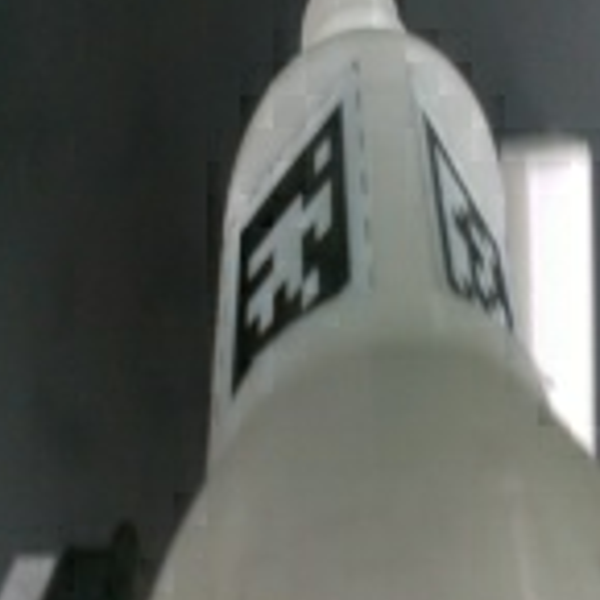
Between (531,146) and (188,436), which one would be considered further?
(188,436)

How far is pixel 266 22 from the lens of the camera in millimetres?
223

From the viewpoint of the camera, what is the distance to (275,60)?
0.225 m

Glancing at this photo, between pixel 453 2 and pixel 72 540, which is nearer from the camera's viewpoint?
pixel 453 2

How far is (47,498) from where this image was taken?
9.70 inches

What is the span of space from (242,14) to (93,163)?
59mm

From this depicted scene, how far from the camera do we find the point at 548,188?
0.650ft

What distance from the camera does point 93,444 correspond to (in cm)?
24.3

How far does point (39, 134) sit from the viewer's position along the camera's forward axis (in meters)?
0.229

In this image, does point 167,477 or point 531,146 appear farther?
point 167,477

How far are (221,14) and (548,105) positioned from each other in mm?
116

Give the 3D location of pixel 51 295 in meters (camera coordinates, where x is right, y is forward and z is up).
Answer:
(-0.087, 0.236, 0.001)

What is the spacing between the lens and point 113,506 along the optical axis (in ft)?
0.808

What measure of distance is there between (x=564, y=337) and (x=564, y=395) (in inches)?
0.43

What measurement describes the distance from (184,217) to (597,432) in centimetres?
15.9

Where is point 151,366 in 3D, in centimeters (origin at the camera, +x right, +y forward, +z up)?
(-5.3, 23.9, -1.3)

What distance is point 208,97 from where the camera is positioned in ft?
0.743

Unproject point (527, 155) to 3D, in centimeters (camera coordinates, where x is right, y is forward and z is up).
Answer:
(7.3, 20.4, 2.6)

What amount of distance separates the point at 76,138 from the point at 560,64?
0.554ft

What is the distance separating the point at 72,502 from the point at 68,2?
10.0 cm

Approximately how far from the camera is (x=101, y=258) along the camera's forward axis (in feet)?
0.769
